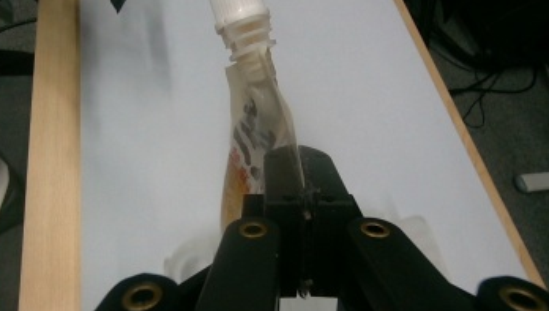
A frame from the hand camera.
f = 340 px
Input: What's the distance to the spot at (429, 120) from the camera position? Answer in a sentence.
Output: Its depth is about 50.6 centimeters.
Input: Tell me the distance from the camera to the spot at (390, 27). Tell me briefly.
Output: Approximately 57.5 centimeters.
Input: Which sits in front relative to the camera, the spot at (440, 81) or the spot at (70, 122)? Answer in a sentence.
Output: It's the spot at (70, 122).
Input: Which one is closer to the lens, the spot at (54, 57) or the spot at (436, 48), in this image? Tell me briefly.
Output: The spot at (54, 57), I think.
